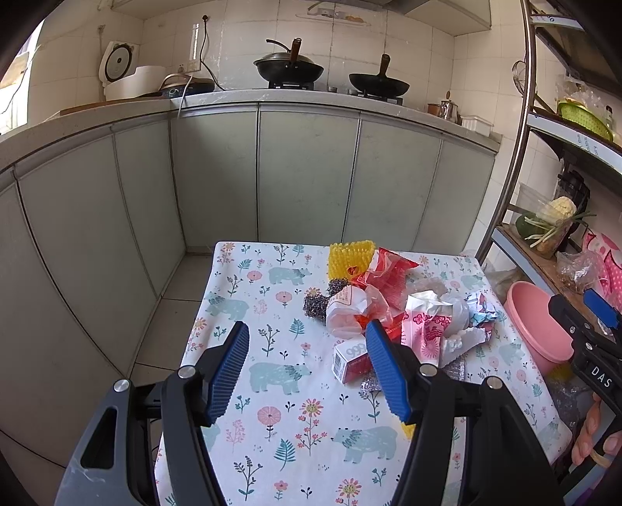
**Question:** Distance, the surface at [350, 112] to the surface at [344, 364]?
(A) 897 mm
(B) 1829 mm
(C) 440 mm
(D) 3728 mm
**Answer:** A

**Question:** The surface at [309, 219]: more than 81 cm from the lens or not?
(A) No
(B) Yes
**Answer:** B

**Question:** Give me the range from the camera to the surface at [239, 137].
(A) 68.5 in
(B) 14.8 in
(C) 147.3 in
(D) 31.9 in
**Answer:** D

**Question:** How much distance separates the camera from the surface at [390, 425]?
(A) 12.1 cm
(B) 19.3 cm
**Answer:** B

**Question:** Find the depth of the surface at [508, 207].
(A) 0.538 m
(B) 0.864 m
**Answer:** A

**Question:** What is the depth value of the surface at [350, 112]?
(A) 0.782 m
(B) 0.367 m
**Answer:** A

